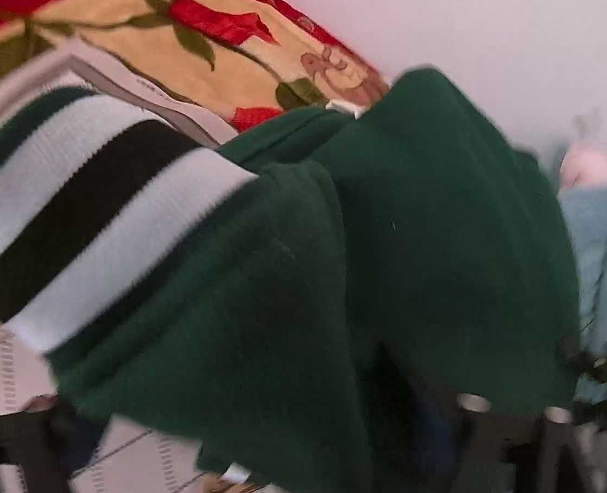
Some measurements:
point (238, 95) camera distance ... 0.38 metres
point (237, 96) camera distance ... 0.38 metres
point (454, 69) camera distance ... 0.64 metres
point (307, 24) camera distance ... 0.60 metres
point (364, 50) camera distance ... 0.67 metres
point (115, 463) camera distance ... 0.17 metres
